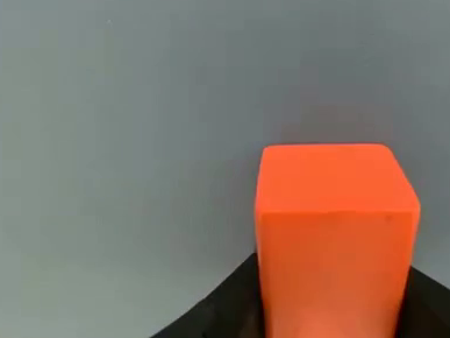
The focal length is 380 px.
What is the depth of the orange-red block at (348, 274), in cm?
7.5
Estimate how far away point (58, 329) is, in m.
0.138
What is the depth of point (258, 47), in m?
0.085
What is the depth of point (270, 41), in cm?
8.5
